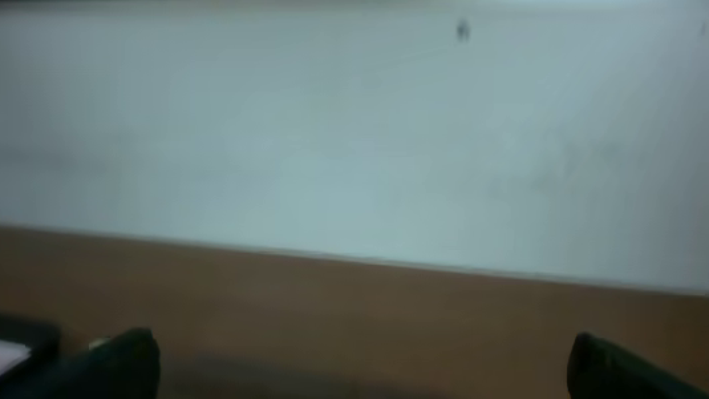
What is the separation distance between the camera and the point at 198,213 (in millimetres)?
724

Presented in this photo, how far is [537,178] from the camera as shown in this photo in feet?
1.95

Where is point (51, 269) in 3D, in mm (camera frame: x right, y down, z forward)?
(-455, 105, 650)

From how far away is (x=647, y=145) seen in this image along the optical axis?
0.55m

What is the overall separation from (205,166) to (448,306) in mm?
432

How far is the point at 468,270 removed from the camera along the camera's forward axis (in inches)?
25.66

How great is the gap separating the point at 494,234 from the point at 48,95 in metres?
0.76

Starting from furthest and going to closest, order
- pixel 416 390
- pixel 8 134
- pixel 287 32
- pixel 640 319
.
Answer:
pixel 8 134, pixel 287 32, pixel 640 319, pixel 416 390

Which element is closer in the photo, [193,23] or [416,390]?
[416,390]

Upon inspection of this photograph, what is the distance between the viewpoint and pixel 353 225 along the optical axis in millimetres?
670

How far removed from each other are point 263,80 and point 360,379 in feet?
1.43

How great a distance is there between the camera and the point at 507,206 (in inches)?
24.13

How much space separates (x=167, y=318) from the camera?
0.52 m

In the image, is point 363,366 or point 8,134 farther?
point 8,134

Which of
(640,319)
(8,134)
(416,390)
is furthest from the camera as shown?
(8,134)

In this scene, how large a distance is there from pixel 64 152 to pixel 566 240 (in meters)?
0.83

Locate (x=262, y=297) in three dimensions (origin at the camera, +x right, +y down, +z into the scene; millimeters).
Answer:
(-122, 130, 578)

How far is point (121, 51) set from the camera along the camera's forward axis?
671 millimetres

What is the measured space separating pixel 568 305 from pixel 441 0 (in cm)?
43.1

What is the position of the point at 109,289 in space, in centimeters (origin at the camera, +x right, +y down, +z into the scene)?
(-33.4, 12.3, 59.3)

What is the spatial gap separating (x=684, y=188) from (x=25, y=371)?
2.556ft

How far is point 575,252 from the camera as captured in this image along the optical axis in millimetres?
610
